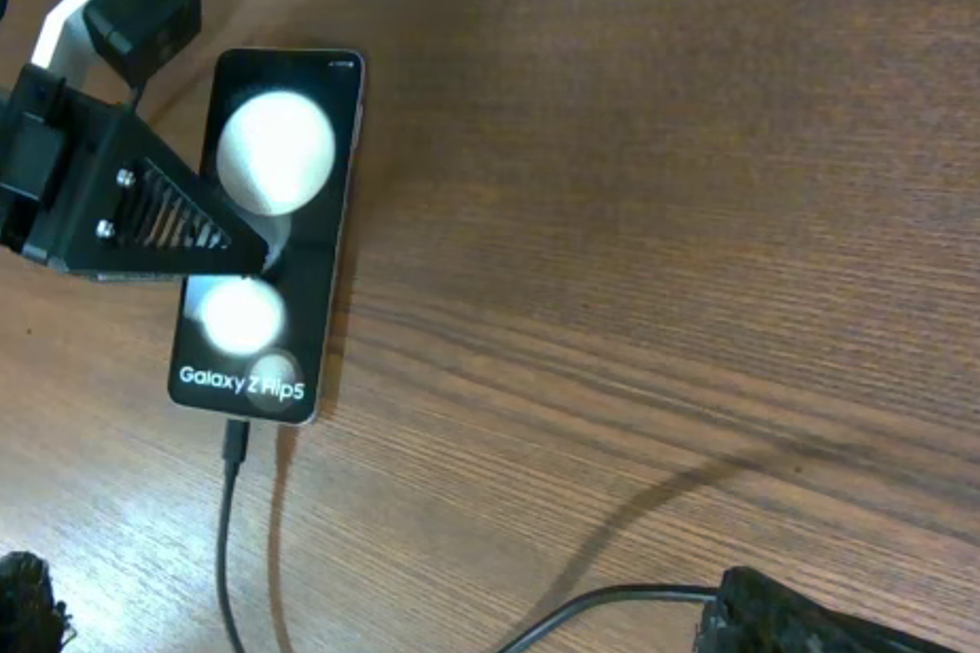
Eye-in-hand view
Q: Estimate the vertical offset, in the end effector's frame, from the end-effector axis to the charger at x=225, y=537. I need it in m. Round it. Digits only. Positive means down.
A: 0.15
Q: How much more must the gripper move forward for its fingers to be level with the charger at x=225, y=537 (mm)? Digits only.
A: 186
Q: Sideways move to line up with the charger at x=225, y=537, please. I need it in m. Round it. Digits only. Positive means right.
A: -0.08
